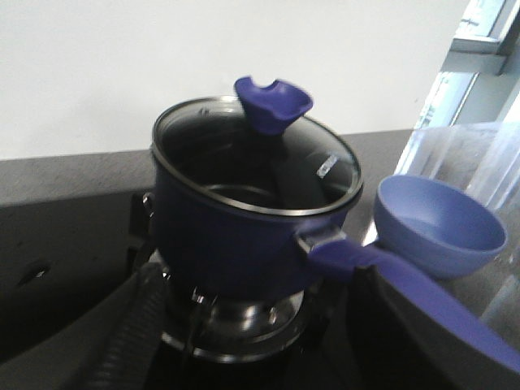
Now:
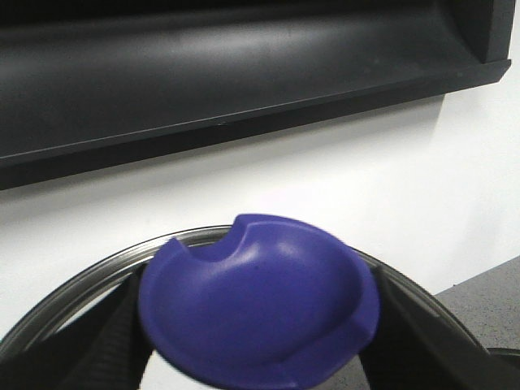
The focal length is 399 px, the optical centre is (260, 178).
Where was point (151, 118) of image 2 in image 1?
out of view
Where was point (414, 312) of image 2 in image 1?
on the gripper
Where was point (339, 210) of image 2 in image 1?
[194, 20]
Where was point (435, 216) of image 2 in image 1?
[280, 65]
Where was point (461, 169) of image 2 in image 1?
[312, 30]
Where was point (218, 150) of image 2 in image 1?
out of view
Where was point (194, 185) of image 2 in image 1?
out of view
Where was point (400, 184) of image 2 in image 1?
[256, 20]
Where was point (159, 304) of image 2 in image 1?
on the gripper
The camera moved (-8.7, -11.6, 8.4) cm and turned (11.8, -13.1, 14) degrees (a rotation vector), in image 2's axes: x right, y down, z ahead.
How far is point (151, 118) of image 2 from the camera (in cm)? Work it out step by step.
Same point in image 1: out of view, so can't triangulate
Depth ≈ 28.8 cm
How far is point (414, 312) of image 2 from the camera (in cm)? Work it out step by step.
Same point in image 1: it moves with the camera, so can't triangulate
Depth ≈ 8.6 cm
